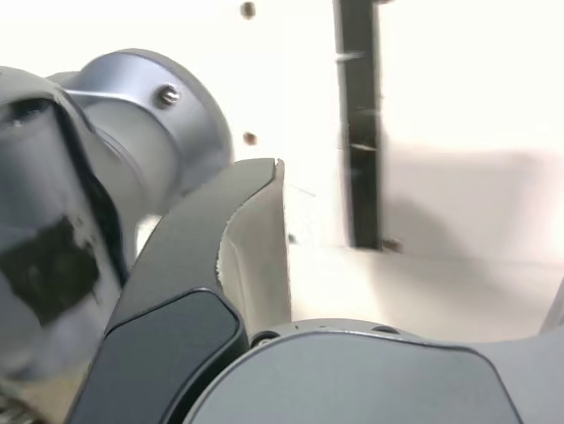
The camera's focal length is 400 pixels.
100 millimetres — is the point at (246, 25) closer than that to the camera?
[A] No
[B] Yes
=> A
Depth to the point at (377, 78), please.
[A] 110 millimetres
[B] 187 millimetres
=> B
Estimate the distance from the camera to the point at (123, 156).
[A] 342 millimetres
[B] 185 millimetres
=> B
From this vantage point, how far off is the point at (170, 66)?
[A] 433 millimetres
[B] 897 millimetres
[C] 1859 millimetres
[D] 209 millimetres
=> D
How far is the point at (377, 78) located from the point at (9, 298)?
[A] 182 millimetres
[B] 326 millimetres
[C] 583 millimetres
=> A
